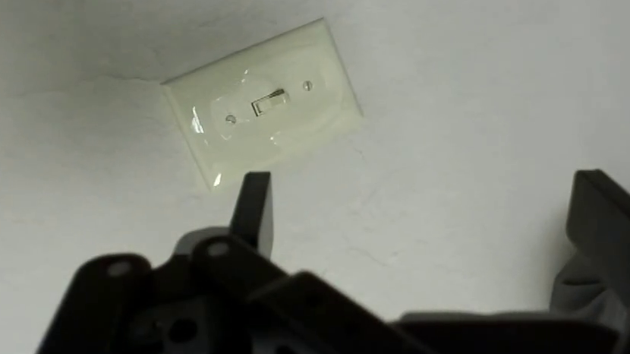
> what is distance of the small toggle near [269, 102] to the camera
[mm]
389 millimetres
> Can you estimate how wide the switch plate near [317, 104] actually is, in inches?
3.3 inches
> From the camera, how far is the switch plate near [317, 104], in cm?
40.1 centimetres
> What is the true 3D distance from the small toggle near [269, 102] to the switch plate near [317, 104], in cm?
3.5 centimetres
